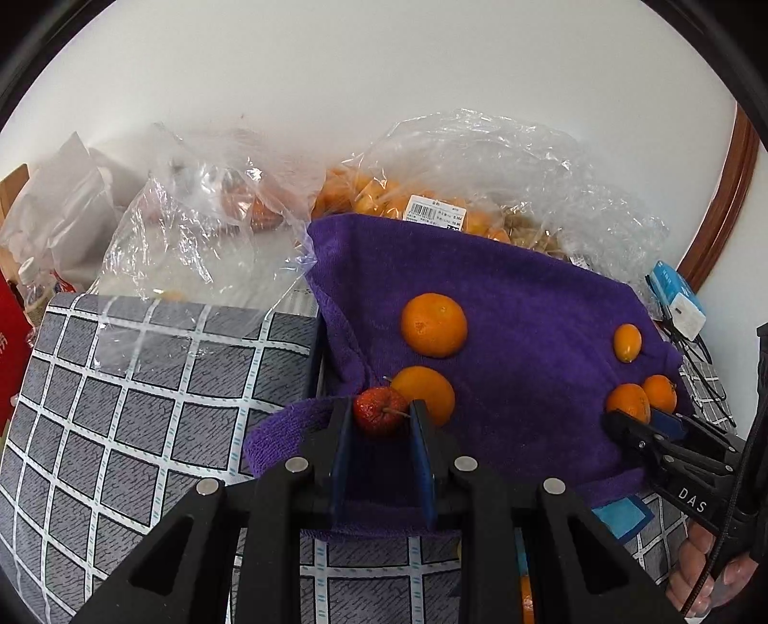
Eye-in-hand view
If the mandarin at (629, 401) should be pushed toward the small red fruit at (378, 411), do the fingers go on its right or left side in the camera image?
right
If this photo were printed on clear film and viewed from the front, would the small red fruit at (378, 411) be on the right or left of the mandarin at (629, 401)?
left
